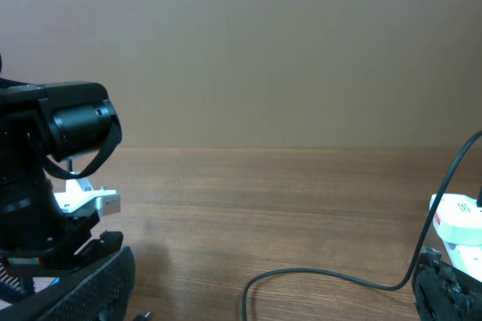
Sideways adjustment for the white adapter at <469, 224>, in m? 0.202 m right
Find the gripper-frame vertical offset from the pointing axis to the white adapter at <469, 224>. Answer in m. 0.115 m down
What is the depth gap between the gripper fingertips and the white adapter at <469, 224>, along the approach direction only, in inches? approx. 6.9 in
